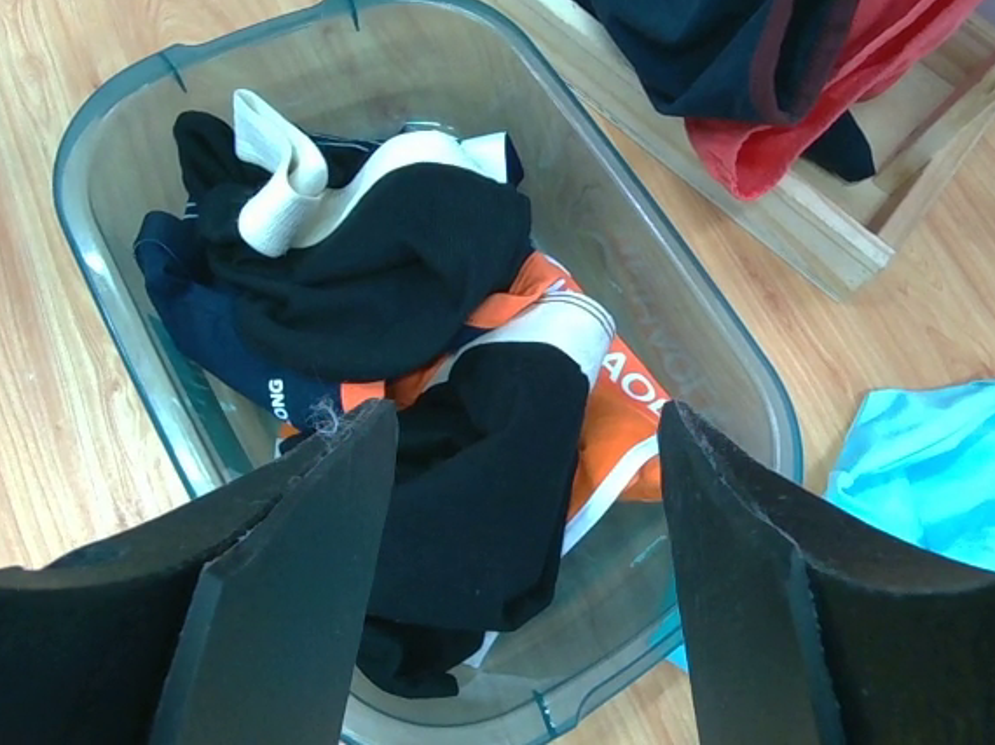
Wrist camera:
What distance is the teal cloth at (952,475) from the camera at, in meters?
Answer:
0.43 m
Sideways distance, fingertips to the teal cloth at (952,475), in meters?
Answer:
0.23 m to the right
